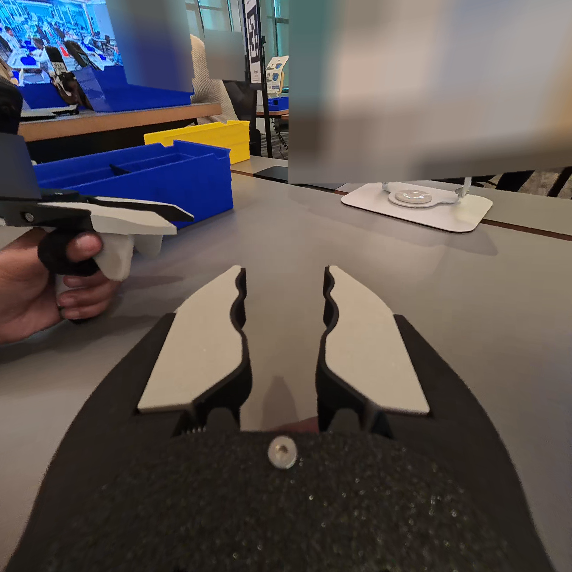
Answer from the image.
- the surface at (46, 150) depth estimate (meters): 0.58
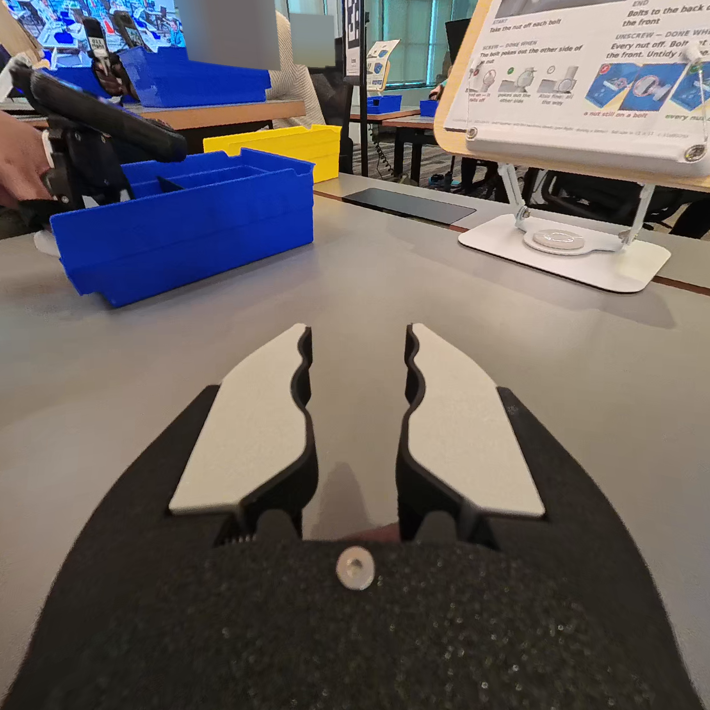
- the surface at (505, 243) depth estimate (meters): 0.43
